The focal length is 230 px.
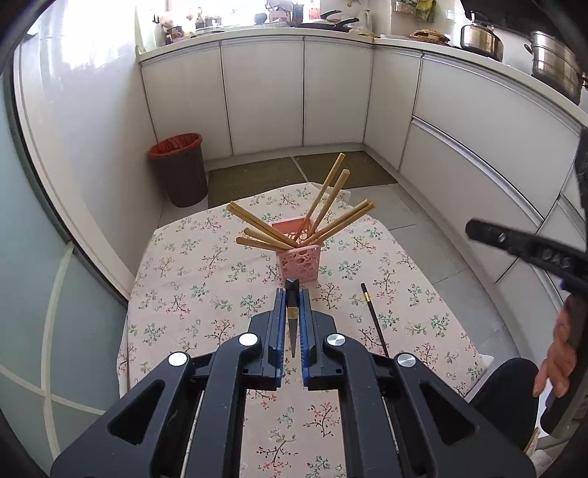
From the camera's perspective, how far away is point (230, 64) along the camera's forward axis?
79.3 centimetres

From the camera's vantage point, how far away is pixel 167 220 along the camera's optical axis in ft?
3.094

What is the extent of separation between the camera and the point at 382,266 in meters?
0.443

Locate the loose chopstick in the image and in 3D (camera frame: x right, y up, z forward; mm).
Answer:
(375, 320), at (142, -140, 364)

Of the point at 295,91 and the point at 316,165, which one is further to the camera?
the point at 316,165

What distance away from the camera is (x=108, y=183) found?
1.691 ft

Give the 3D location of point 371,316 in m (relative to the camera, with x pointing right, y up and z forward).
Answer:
(0.137, -0.134, 0.369)

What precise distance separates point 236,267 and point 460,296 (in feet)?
2.546

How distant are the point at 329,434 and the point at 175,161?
39.40 inches

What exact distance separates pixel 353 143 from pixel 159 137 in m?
1.142

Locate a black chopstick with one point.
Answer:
(293, 324)

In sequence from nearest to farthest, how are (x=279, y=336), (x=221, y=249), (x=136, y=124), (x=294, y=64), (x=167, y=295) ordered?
1. (x=279, y=336)
2. (x=167, y=295)
3. (x=221, y=249)
4. (x=136, y=124)
5. (x=294, y=64)

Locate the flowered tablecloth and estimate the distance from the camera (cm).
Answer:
[191, 279], 42.4 cm

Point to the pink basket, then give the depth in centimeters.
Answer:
(299, 263), 37.8 centimeters

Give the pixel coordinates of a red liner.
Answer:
(178, 145)

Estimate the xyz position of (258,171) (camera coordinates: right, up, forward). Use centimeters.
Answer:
(-19.2, 37.8, 119.4)

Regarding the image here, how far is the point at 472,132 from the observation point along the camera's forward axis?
0.548 meters

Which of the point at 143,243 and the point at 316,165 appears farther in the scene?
the point at 316,165

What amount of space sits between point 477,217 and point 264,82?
1.107 metres

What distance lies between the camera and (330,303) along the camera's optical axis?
391 mm

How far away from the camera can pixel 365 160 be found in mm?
1291

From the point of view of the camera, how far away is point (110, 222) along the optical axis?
519 mm
